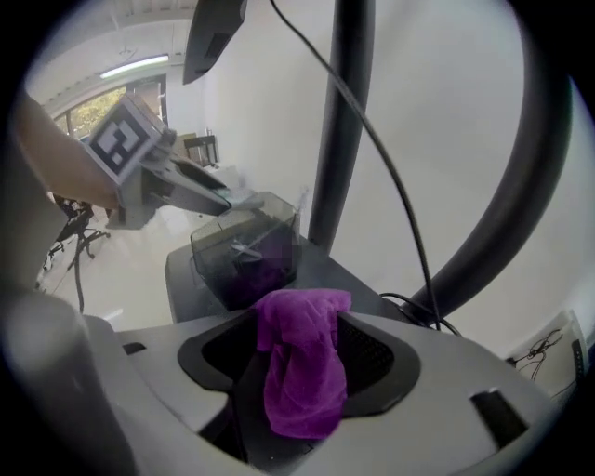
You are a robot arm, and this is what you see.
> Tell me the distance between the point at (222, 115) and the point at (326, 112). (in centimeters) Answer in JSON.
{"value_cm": 196.8}
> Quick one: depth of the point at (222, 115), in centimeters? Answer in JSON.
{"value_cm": 125.1}
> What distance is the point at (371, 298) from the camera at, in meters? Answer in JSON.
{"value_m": 0.152}
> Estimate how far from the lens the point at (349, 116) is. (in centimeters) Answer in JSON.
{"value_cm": 12.8}
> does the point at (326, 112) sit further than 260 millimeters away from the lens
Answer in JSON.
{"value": false}
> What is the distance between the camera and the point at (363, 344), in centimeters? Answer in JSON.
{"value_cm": 7.2}
